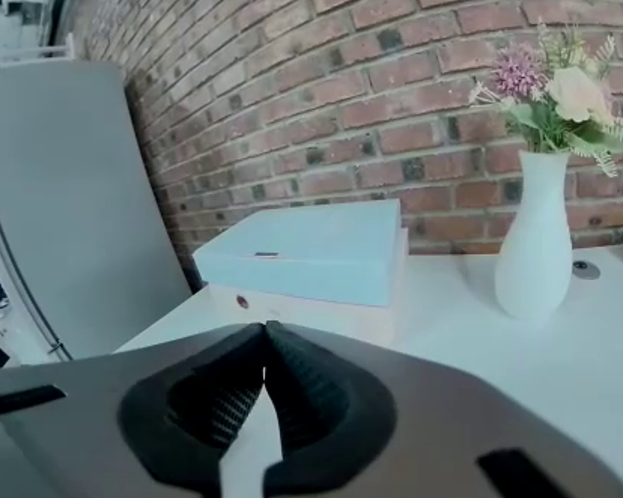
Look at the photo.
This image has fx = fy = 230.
estimated 3D distance, the point at column 203, row 194 to the point at column 131, row 148 - 34.0 centimeters.
sensor-to-point at column 71, row 277 distance - 47.1 centimeters.
the point at column 426, row 366 z-depth - 7.9 centimeters.
distance from camera to the point at column 211, row 39 - 39.8 centimeters.
excess range of the point at column 173, row 286 relative to the point at column 381, row 325 - 52.6 centimeters.
the point at column 131, row 148 depth - 59.4 centimeters.
camera range to the point at column 203, row 194 - 66.9 centimeters.
